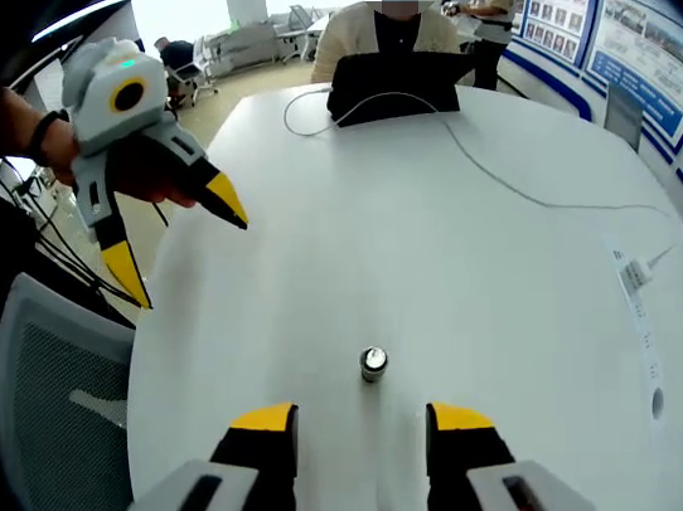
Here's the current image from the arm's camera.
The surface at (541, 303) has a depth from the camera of 0.191 m.
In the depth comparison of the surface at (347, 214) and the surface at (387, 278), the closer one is the surface at (387, 278).
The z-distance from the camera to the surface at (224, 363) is 0.190 m.
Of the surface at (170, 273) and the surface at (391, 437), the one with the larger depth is the surface at (170, 273).
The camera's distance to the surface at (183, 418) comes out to 0.163 m.
